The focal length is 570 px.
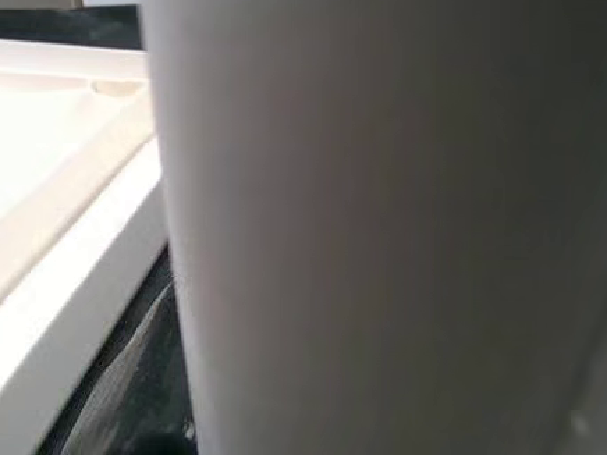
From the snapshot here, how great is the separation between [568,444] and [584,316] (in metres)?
0.018

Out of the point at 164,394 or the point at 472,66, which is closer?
the point at 472,66

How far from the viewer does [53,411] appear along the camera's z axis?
158 mm

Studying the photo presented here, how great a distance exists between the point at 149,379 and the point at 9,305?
0.467ft

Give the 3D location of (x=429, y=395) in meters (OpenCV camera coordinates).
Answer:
(0.013, 0.018, 0.061)

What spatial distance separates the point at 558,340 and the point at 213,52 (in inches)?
1.80

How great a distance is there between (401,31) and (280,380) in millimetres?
40

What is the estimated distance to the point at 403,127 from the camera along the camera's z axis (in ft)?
0.167

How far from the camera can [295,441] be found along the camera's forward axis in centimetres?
6.7

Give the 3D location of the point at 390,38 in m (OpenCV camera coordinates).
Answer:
(0.008, -0.017, 0.049)

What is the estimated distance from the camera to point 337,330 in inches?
2.37

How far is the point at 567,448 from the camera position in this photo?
66 millimetres

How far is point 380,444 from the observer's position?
0.065 meters

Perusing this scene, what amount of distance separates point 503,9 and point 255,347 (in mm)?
43

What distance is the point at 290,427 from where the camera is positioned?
0.217 ft

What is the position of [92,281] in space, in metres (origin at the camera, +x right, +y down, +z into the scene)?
(-0.065, 0.017, 0.174)

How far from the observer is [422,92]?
1.94 inches

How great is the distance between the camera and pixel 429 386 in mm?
60

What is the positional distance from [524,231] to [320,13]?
28mm
